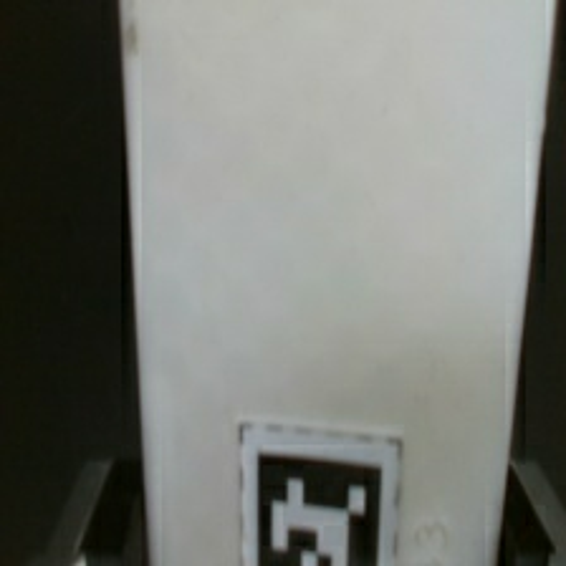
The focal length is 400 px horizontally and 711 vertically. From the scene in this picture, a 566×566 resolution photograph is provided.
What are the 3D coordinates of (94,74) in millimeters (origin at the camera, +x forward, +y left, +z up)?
(222, 106, 64)

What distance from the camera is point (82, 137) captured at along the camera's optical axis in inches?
8.97

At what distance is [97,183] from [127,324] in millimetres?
51

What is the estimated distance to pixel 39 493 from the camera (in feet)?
0.888

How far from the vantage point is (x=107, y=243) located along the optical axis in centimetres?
23.9

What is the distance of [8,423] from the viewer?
0.853ft

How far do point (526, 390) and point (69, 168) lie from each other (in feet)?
0.949

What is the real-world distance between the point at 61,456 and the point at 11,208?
0.095 metres

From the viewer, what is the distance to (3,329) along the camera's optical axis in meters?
0.248

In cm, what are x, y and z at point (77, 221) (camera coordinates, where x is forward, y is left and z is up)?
(23.6, 12.4, 1.9)

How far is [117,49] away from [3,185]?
8.3 cm

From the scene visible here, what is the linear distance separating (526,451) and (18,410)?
330 mm

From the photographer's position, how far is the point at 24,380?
25.5 centimetres

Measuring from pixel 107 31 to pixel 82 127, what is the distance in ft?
0.112

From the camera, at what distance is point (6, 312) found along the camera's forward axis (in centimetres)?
24.6

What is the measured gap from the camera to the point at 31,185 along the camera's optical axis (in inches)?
9.14

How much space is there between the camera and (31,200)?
0.234m

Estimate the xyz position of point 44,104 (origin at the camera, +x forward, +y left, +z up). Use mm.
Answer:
(225, 136, 55)
